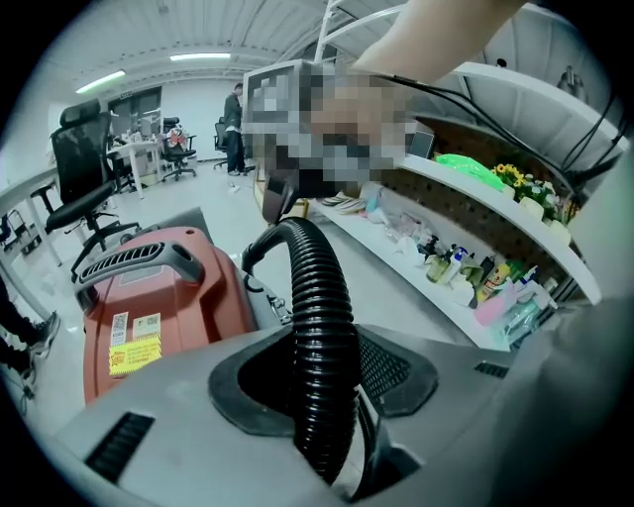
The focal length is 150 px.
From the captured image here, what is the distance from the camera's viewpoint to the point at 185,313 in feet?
0.316

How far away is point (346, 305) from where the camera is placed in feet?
0.337

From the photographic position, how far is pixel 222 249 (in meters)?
0.772

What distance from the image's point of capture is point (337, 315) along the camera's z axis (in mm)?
99

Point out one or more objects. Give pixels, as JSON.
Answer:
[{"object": "hose", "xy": [318, 296]}]

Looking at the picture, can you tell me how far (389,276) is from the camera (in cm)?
80.7

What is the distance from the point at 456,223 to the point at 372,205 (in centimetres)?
61.6

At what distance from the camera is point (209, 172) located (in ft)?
7.680

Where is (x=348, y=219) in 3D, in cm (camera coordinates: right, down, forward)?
(16.7, -20.5, 90.8)

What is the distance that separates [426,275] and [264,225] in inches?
40.44

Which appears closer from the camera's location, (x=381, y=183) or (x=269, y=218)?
(x=269, y=218)

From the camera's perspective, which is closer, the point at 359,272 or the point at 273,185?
the point at 273,185

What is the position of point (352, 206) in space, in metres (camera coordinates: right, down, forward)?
(0.205, -0.304, 0.957)

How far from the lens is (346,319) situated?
101 mm

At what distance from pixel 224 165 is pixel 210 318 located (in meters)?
4.057

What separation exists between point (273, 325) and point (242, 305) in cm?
5.7

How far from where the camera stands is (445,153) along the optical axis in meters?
0.753

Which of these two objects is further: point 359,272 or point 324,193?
point 359,272
